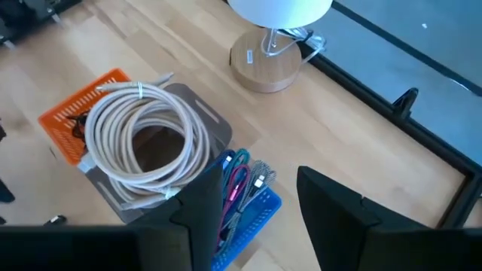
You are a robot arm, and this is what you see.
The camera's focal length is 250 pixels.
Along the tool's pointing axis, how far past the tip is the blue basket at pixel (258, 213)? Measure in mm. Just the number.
219
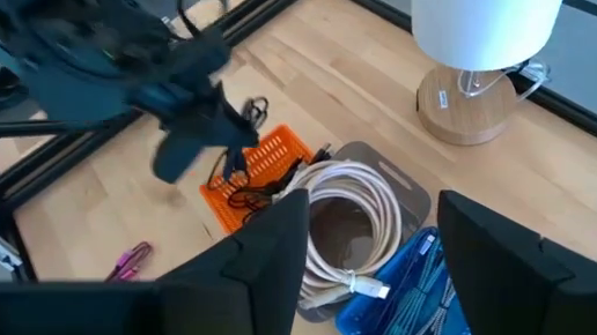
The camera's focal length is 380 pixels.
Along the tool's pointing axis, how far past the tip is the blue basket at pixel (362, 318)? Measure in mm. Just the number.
238
